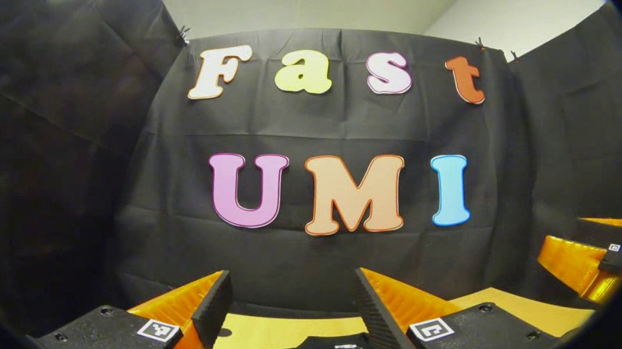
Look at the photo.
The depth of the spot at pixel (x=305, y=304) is 28.5 in.
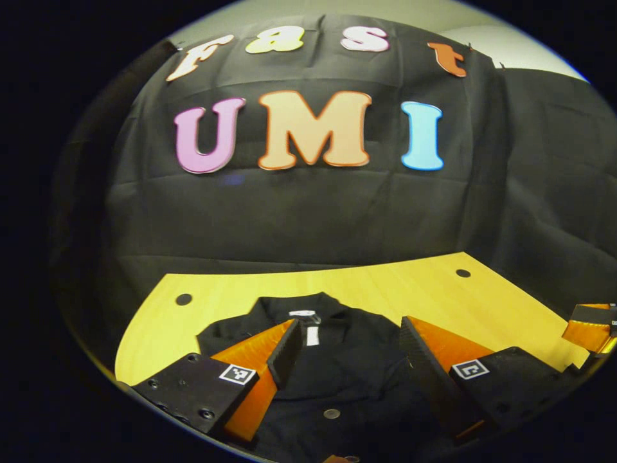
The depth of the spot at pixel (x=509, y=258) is 19.8 in.
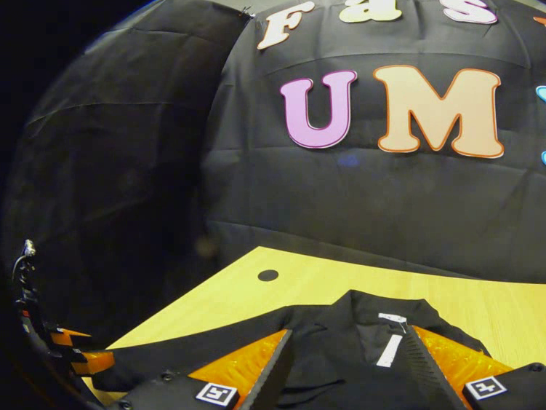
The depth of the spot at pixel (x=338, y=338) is 12.7 in.
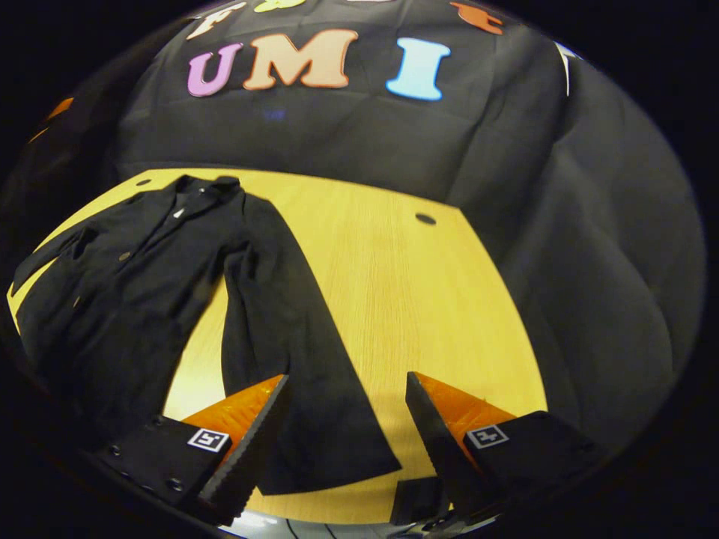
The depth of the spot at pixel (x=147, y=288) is 9.7 in.
